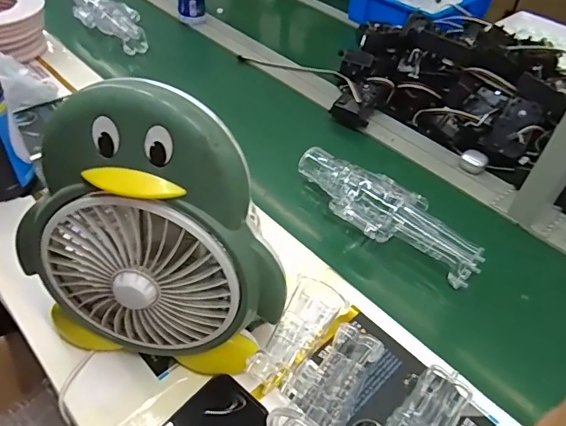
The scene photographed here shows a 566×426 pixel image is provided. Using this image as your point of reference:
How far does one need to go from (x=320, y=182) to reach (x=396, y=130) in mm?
264

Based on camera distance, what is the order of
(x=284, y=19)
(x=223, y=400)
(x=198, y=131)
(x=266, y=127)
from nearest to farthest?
1. (x=198, y=131)
2. (x=223, y=400)
3. (x=266, y=127)
4. (x=284, y=19)

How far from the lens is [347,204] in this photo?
64.4cm

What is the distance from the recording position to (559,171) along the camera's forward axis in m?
0.635

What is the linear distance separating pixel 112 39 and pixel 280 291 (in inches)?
37.94

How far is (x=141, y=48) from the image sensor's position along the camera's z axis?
1.011 metres

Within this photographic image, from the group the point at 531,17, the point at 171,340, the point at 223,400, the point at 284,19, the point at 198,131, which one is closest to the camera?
the point at 198,131

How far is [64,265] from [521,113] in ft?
2.458

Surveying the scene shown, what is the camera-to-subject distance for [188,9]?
1.114 m

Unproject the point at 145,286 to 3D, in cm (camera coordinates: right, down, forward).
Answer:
(-12.1, 6.4, 39.8)

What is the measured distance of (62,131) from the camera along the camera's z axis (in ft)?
1.167

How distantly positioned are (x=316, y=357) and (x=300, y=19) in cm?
127.6

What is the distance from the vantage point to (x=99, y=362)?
0.485 meters

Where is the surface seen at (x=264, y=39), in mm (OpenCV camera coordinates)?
(-89, -835, 2177)

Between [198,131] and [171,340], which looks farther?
[171,340]

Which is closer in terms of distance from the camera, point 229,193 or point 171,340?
point 229,193

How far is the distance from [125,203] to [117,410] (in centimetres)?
22.8

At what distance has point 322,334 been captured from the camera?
50.7cm

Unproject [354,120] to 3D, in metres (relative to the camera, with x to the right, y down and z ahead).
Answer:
(0.134, -0.174, 0.848)

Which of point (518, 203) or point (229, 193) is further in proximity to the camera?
point (518, 203)

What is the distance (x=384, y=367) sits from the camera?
1.645 feet

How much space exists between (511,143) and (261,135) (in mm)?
491

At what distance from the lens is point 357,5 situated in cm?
119.4
